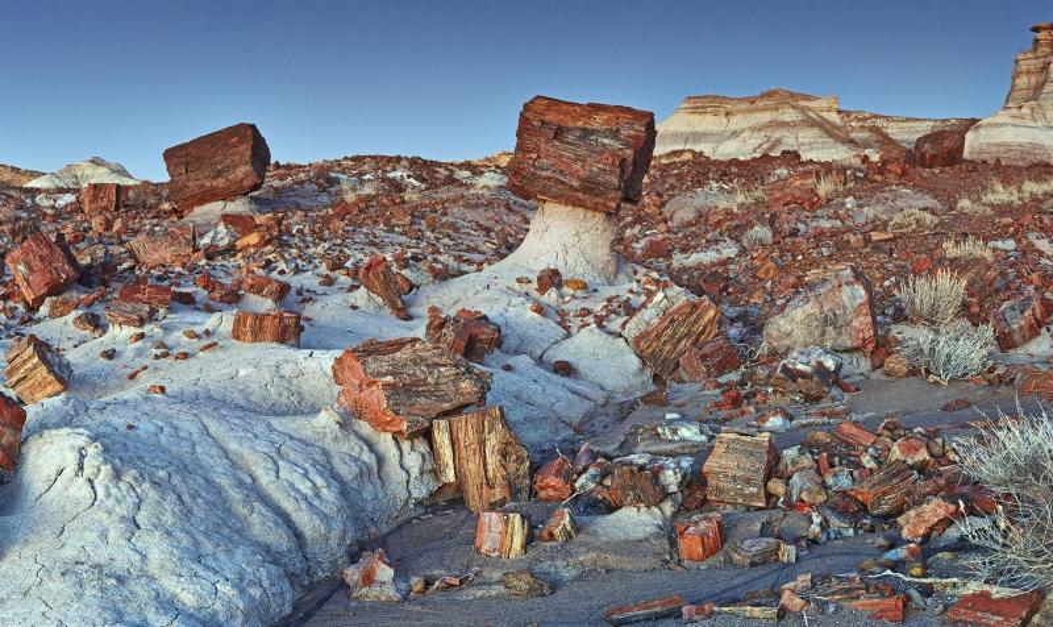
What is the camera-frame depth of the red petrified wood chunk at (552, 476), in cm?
623.4
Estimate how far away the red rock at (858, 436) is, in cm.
646.3
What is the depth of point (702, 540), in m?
5.09
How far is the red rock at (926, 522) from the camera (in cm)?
490.6
